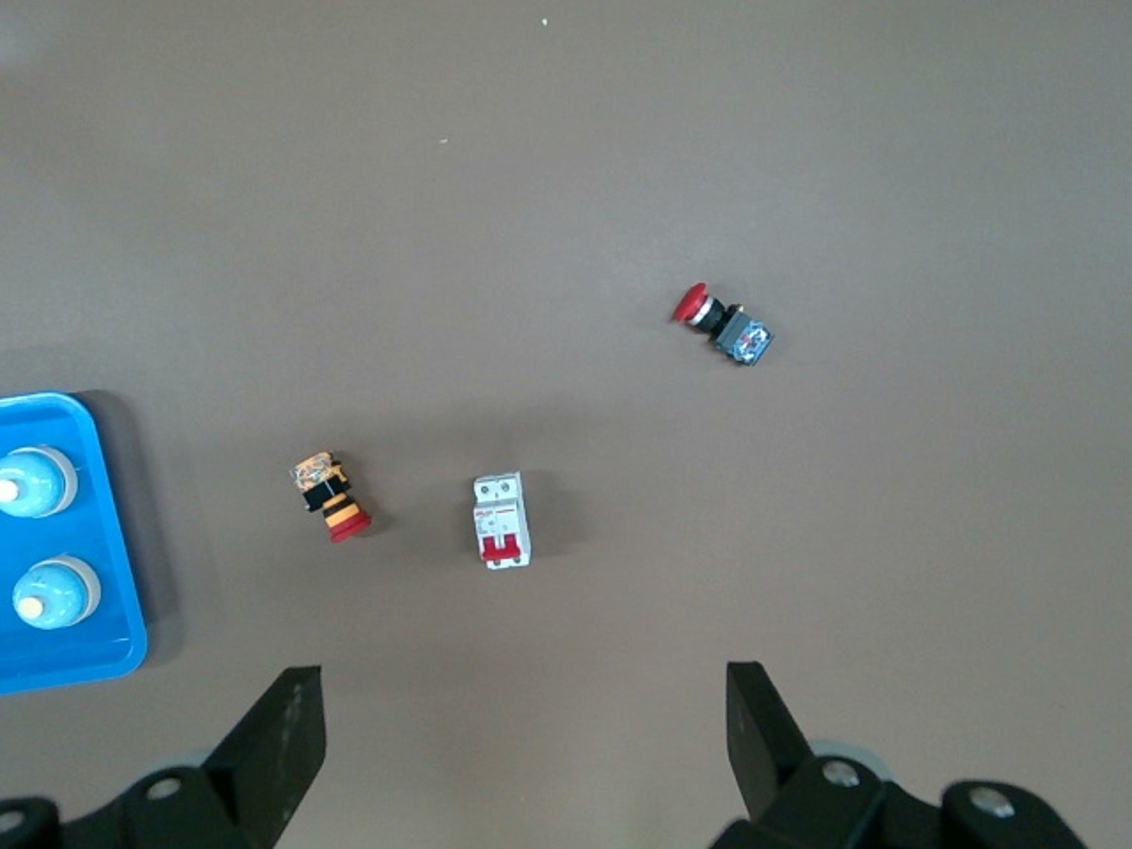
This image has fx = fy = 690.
Q: Scanning the image right to left, which of the white circuit breaker near x=501, y=513 or the light-blue bell near x=38, y=476 would the arm reach last?
A: the light-blue bell
Q: Does a leftward nudge carry the light-blue bell near x=38, y=476 away from the centre or toward the centre of the image?
A: away from the centre
